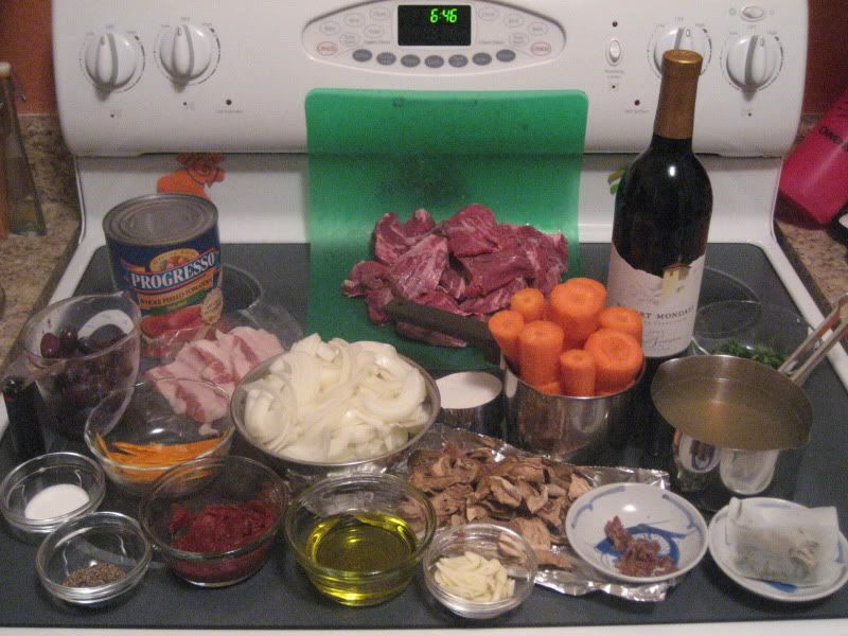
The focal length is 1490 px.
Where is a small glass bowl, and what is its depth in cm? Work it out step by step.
Pixel: (360, 535)
Endpoints: (288, 544), (435, 527)
Apparent size = √((435 − 288)² + (544 − 527)²) = 148 px
Real size ≈ 10.2 cm
Distance from the camera = focal length × real size ÷ apparent size = 1490 × 10.2 ÷ 148 = 102.7 cm
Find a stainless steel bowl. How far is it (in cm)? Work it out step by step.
Pixel: (328, 466)
Endpoints: (239, 430), (423, 435)
Apparent size = √((423 − 239)² + (435 − 430)²) = 184 px
Real size ≈ 13.2 cm
Distance from the camera = focal length × real size ÷ apparent size = 1490 × 13.2 ÷ 184 = 106.9 cm
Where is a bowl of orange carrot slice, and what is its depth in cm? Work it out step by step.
Pixel: (567, 367)
Endpoints: (563, 458), (573, 278)
Apparent size = √((573 − 563)² + (458 − 278)²) = 180 px
Real size ≈ 13.1 cm
Distance from the camera = focal length × real size ÷ apparent size = 1490 × 13.1 ÷ 180 = 108.4 cm
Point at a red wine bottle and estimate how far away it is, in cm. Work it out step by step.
Pixel: (665, 222)
Endpoints: (646, 441), (677, 50)
Apparent size = √((677 − 646)² + (441 − 50)²) = 392 px
Real size ≈ 28.6 cm
Distance from the camera = focal length × real size ÷ apparent size = 1490 × 28.6 ÷ 392 = 108.7 cm
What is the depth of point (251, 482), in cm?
106.3
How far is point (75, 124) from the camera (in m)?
1.26
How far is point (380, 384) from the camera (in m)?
1.09
